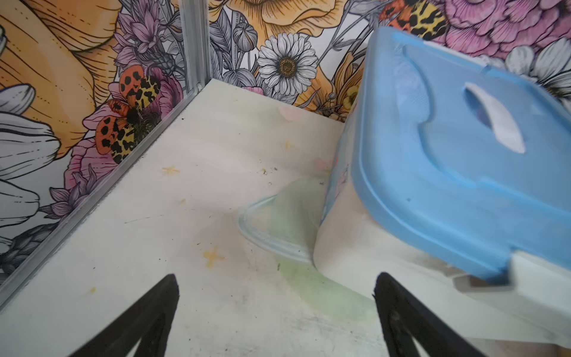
Estimate the sideways and vertical offset of the light-blue lid @ (447, 154) from the gripper's line of sight. Reply in plain English. Answer: The move is 0.110 m right and 0.039 m up.
